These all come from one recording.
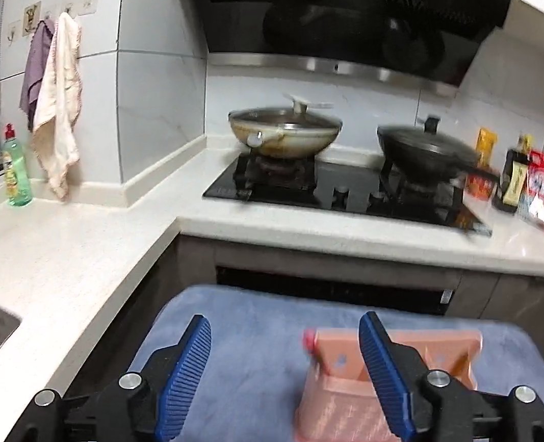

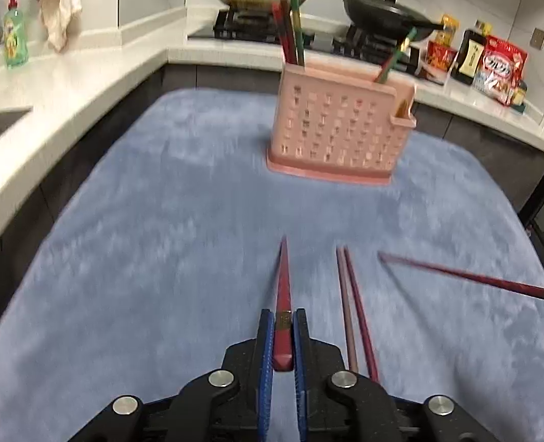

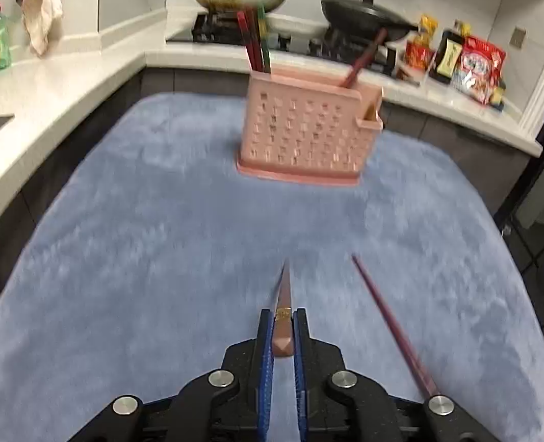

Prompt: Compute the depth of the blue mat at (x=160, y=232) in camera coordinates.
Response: 13.1 inches

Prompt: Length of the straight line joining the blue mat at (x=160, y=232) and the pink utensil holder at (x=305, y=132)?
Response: 8.6 inches

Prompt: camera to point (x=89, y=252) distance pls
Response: 11.6 inches

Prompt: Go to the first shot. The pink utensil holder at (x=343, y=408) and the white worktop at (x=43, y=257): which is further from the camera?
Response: the white worktop

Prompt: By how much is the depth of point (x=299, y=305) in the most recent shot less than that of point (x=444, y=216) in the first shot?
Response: 18.0 inches

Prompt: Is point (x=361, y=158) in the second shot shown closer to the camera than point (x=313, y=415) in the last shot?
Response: nope

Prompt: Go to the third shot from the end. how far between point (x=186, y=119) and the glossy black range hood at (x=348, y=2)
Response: 25.0 inches

